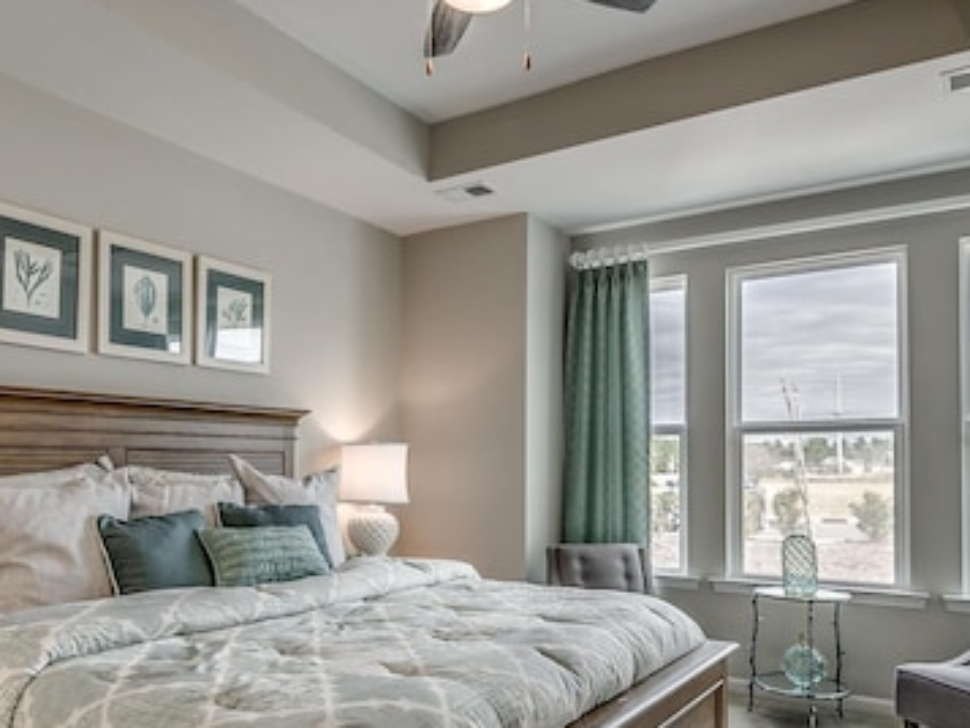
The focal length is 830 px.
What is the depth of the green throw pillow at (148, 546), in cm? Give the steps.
Edge pixels: (99, 535), (206, 524)
Real size ≈ 35.3 cm
Apparent size = √((206 - 99)² + (535 - 524)²) = 108 px
Depth = focal length · real size / apparent size = 830 · 35.3 / 108 = 271.3 cm
